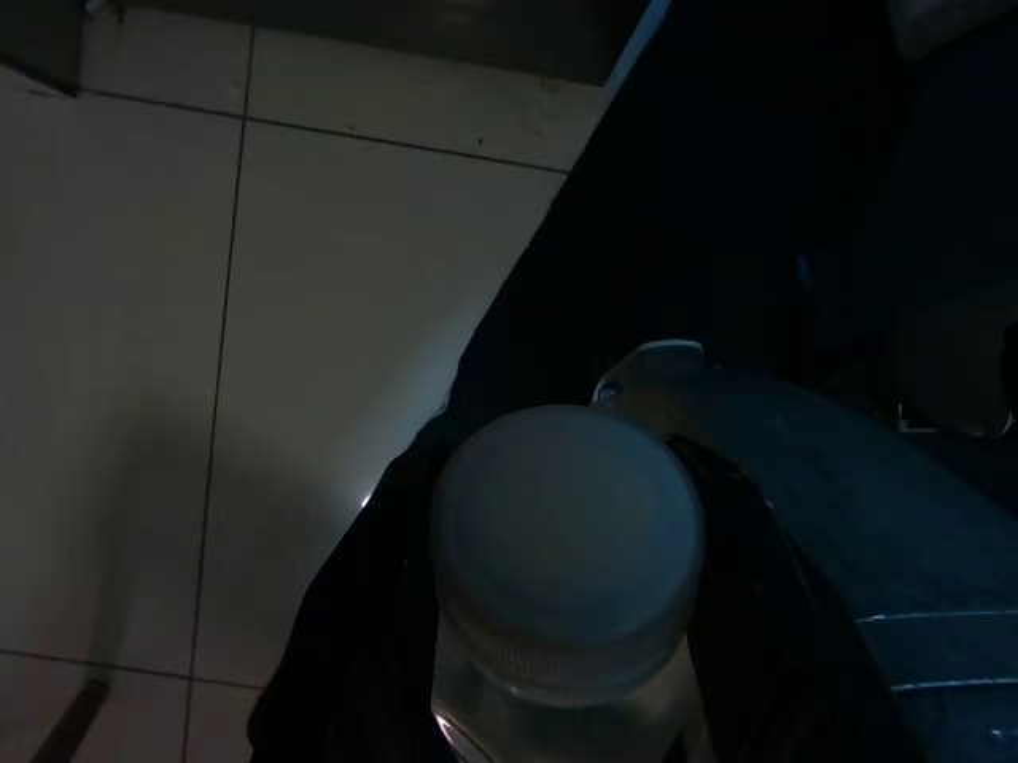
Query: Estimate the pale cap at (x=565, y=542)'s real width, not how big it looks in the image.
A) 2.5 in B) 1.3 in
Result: B)
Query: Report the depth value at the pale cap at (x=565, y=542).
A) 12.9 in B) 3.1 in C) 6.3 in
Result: B)
